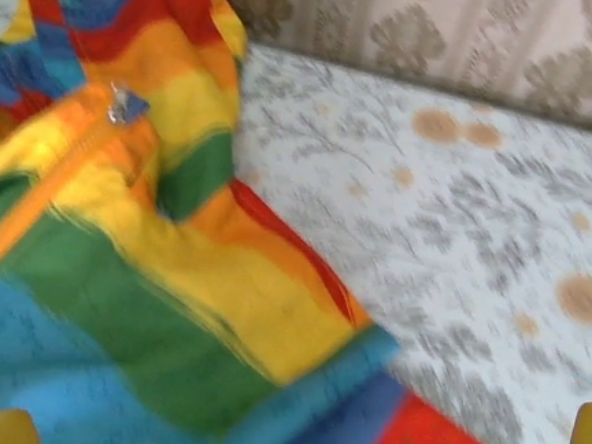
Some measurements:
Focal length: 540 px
Input: Quick one: depth of the spot at column 376, row 314? Answer in centimetres. No need to be exact.
Output: About 35 centimeters.
Input: If I'm looking through this camera, how far away is the spot at column 155, row 309? Answer in centimetres. No need to be exact.
Output: It's 30 centimeters away.
Input: depth check: the spot at column 221, row 33 vs the spot at column 145, row 151, which is farther
Output: I'd go with the spot at column 221, row 33.
Input: What is the Euclidean distance between the spot at column 536, row 265 and the spot at column 145, row 151? Answer in centimetres. No need to be exact.
Output: Looks like 28 centimeters.
Input: Who is nearer to the camera, the spot at column 521, row 287 or the spot at column 147, row 365?
Output: The closer one is the spot at column 147, row 365.
Input: If you stretched a string from the spot at column 521, row 287 straight to the spot at column 221, row 33, how long would it be? Answer in centimetres. No need to be exact.
Output: They're about 32 centimeters apart.
